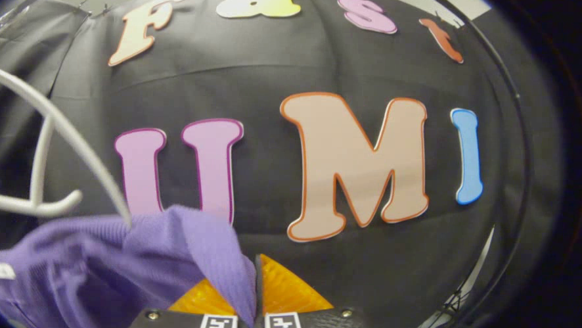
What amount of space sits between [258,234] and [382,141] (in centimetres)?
31.3

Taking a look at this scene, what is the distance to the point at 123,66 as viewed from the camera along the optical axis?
35.7 cm

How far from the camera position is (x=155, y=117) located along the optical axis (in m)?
0.360

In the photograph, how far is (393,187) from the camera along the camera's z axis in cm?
39.5

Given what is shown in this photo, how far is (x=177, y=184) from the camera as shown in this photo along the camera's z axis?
0.366 m

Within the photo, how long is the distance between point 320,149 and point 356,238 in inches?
8.33

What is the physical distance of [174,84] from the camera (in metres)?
0.368

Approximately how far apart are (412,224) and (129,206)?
629 mm

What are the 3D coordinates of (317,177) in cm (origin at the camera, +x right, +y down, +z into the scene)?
(4.7, 2.7, 36.6)

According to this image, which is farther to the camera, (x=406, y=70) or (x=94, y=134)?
(x=406, y=70)

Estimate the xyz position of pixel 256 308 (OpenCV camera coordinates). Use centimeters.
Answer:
(-1.2, 7.6, 7.5)

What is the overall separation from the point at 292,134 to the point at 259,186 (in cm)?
12.1

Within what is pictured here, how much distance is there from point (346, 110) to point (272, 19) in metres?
0.346

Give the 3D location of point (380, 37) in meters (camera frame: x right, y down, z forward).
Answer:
(0.292, -0.417, 0.479)

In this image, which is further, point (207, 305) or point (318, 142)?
point (318, 142)

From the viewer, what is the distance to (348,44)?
444 mm

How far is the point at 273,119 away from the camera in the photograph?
14.80 inches

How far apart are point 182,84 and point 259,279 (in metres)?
0.431

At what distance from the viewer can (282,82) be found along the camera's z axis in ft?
1.276

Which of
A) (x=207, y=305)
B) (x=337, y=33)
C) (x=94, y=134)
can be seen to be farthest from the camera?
(x=337, y=33)

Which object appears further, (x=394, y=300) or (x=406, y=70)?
(x=406, y=70)

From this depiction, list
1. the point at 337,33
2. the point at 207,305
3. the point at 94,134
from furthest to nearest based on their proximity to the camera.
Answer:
the point at 337,33
the point at 94,134
the point at 207,305

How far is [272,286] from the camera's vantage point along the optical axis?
0.309ft
